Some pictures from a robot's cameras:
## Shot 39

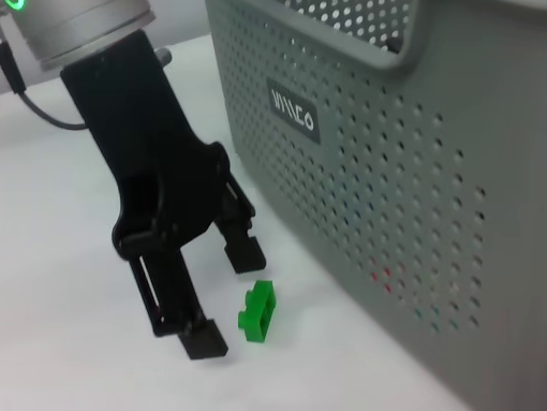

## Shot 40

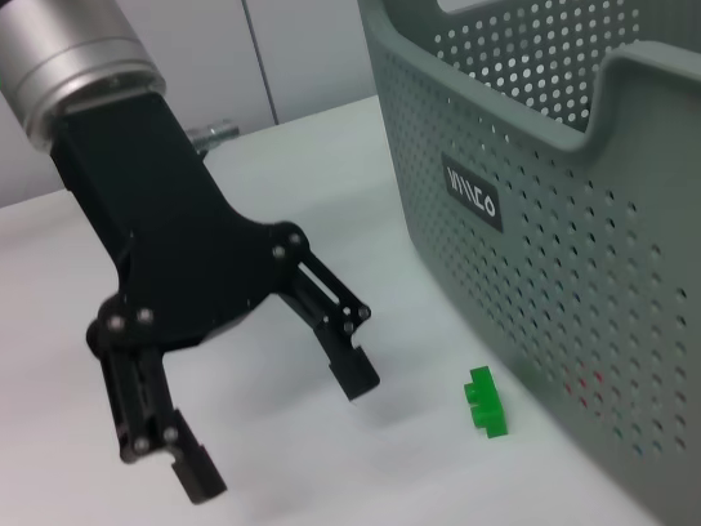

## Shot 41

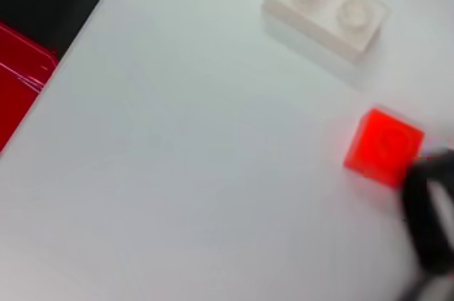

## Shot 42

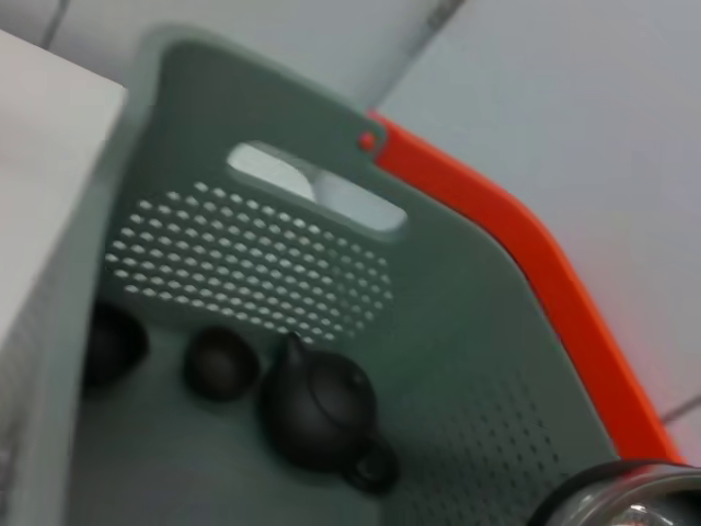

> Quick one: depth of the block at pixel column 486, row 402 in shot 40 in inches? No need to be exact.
14 in
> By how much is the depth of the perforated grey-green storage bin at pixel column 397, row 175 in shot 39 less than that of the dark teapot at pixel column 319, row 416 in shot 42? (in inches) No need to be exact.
5 in
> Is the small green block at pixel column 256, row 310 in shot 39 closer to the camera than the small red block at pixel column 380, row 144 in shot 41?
no
